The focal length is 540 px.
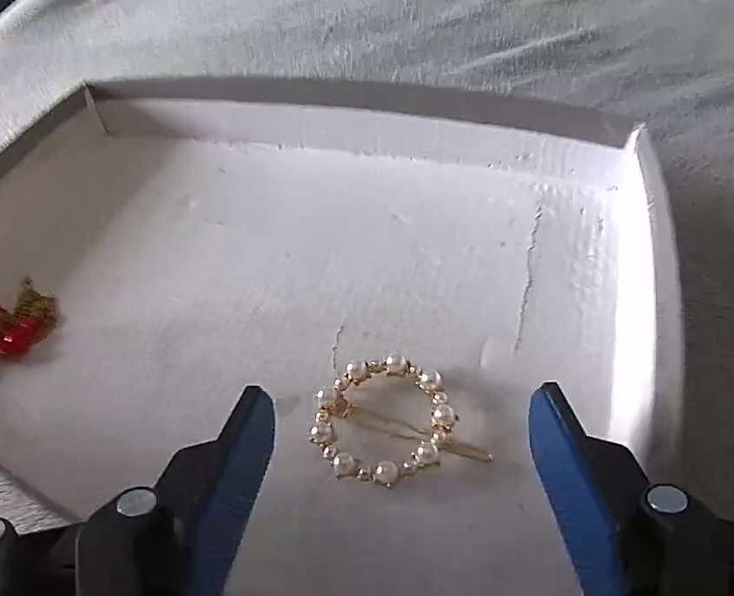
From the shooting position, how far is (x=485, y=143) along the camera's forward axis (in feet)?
0.702

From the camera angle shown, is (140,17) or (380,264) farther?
(140,17)

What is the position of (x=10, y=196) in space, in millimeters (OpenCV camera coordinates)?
(-188, -50, 233)

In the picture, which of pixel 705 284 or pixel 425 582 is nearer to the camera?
pixel 425 582

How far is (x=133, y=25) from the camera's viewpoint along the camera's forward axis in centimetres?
41.8

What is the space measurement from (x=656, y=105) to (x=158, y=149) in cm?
27.7

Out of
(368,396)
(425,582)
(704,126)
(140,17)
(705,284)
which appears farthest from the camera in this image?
(140,17)

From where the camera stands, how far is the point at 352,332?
17.6cm

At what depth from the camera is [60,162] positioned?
0.261m

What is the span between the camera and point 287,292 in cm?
19.0

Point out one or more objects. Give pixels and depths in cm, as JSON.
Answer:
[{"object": "round pearl hair clip", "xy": [390, 421], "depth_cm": 14.8}, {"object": "shallow white foam tray", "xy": [367, 123], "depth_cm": 22.4}]

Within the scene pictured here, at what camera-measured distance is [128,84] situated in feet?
0.821

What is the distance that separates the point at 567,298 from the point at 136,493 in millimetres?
146

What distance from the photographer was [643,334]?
136mm

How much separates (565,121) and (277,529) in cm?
17.7

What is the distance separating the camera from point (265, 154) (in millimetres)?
245

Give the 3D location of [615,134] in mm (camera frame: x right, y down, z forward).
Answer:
(97, -63, 187)

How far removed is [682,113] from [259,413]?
278mm
